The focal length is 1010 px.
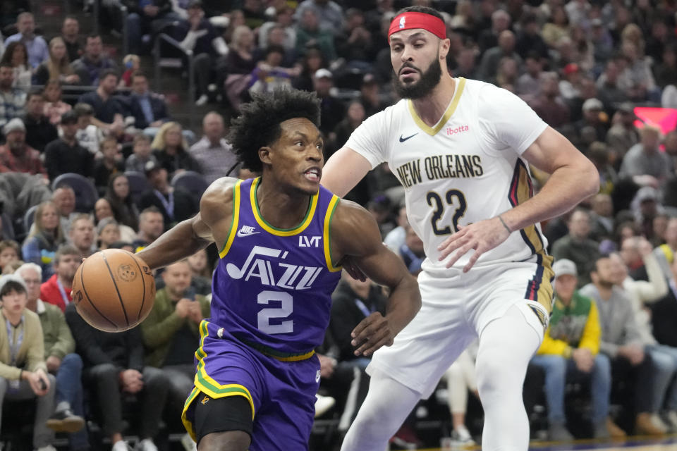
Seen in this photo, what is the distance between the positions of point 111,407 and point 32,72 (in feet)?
17.3

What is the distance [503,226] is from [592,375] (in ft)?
17.0

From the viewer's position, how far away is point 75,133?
402 inches

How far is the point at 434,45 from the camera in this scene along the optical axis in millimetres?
5078

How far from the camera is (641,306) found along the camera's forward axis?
9.80m

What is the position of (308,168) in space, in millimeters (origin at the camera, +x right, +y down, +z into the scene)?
(-129, -245, 4352)

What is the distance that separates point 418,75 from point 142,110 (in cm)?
706

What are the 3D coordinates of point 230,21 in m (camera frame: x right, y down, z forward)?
(-1.41, -2.68, 13.24)

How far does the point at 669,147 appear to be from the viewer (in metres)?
13.7

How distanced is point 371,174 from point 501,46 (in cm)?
416

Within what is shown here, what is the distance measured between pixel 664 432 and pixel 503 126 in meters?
5.73

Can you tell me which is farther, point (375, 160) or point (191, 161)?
point (191, 161)

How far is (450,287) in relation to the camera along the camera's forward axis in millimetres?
4984

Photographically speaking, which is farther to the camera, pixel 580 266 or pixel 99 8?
pixel 99 8

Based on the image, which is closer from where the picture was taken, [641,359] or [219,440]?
[219,440]

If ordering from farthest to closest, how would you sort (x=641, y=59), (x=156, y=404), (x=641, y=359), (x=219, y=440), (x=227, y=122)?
(x=641, y=59) → (x=227, y=122) → (x=641, y=359) → (x=156, y=404) → (x=219, y=440)

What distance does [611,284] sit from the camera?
9625 mm

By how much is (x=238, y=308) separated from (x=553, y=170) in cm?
164

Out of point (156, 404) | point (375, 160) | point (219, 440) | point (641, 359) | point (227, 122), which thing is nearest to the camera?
point (219, 440)

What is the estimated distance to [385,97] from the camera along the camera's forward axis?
508 inches

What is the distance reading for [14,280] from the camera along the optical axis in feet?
24.2

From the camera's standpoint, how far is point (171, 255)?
4688 millimetres

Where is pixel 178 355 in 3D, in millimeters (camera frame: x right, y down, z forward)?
(-1270, 1034, 8031)
